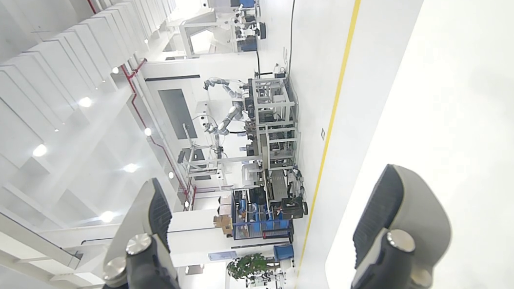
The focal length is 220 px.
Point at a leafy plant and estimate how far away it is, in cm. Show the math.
Pixel: (251, 263)
Edge pixels: (228, 272), (265, 259)
Apparent size = √((265 - 228)² + (272 - 259)²) = 39 px
Actual size ≈ 105.2 cm
Distance from the camera = focal length · actual size / apparent size = 220 · 105.2 / 39 = 593.4 cm
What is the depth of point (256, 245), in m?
5.58
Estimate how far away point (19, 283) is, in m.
3.79
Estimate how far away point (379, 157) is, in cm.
39.9
